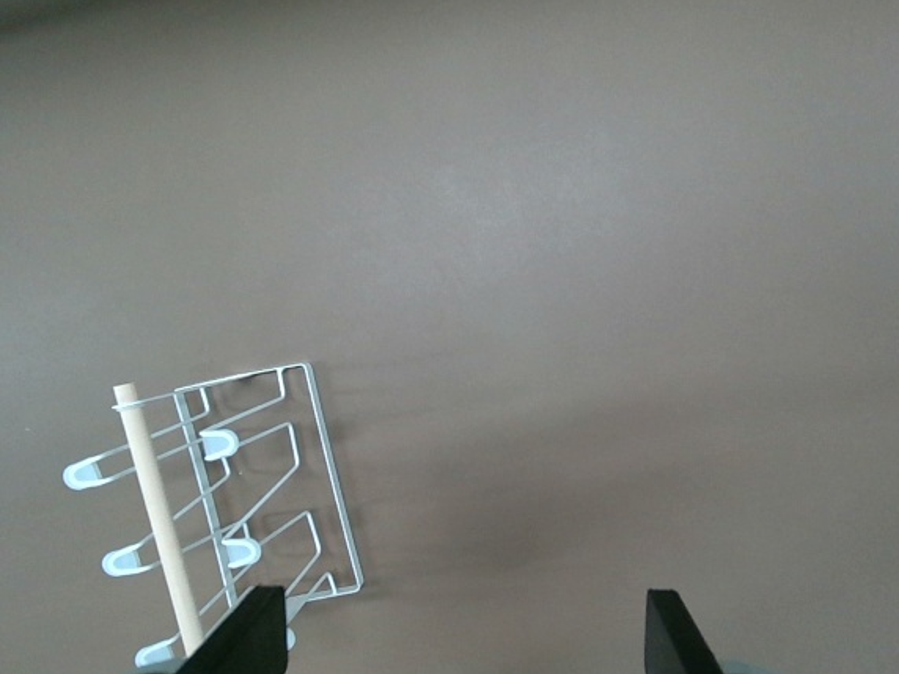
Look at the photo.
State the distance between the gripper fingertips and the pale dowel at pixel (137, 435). Something like 34.5 centimeters.
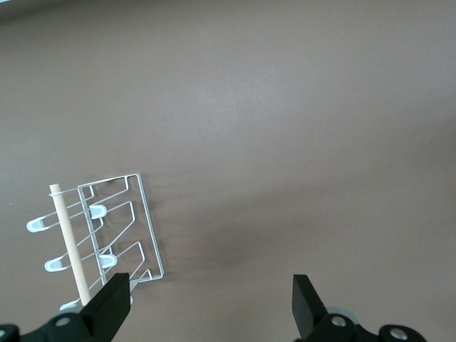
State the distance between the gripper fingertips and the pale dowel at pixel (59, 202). Something like 34.3 centimeters.
